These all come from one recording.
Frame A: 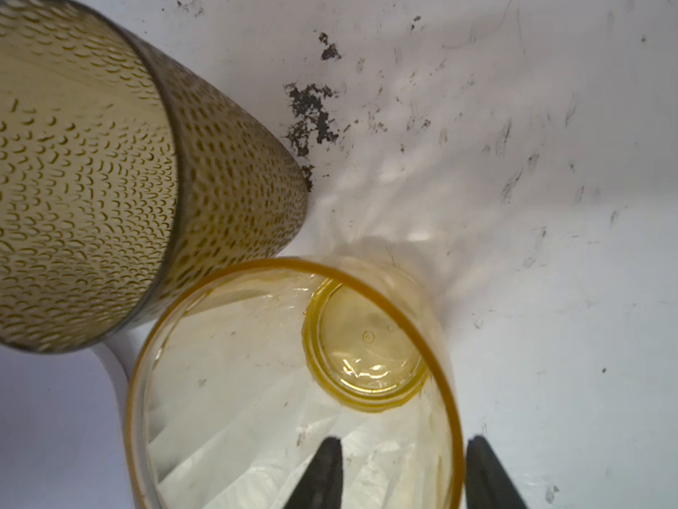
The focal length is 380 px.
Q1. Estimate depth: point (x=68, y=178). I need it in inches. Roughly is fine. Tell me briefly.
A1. Along the camera's viewing axis, point (x=68, y=178) is 5 inches out.

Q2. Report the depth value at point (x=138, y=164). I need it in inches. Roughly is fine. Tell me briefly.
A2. The range from the camera to point (x=138, y=164) is 6 inches.

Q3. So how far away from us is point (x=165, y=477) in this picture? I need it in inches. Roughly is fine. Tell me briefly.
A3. Looking through the camera, point (x=165, y=477) is about 4 inches away.

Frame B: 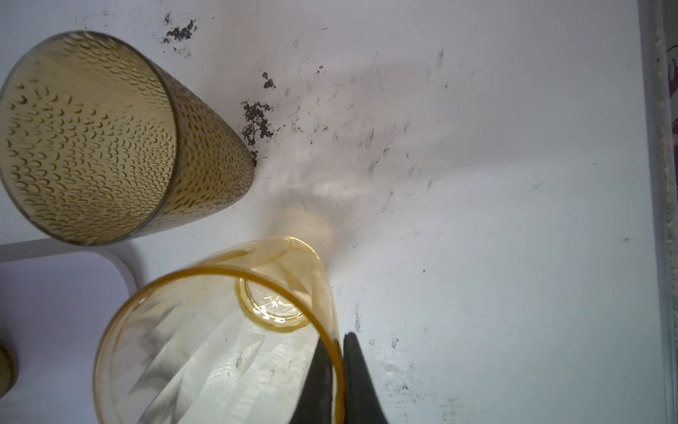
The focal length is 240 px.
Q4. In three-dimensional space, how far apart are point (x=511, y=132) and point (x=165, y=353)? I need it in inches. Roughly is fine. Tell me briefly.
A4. The estimated distance from point (x=165, y=353) to point (x=511, y=132) is 9 inches.

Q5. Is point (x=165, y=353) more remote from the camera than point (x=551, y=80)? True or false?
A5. false

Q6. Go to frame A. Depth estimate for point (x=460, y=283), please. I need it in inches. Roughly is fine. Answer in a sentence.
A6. The distance between the camera and point (x=460, y=283) comes out to 6 inches.

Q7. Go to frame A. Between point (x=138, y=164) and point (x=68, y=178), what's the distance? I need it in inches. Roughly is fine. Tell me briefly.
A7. Going straight from point (x=138, y=164) to point (x=68, y=178) covers 1 inch.

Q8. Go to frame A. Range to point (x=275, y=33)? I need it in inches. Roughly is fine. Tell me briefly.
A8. The range from the camera to point (x=275, y=33) is 7 inches.

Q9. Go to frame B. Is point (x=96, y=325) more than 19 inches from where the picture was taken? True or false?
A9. false

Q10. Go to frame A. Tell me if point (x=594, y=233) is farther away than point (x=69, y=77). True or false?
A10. true

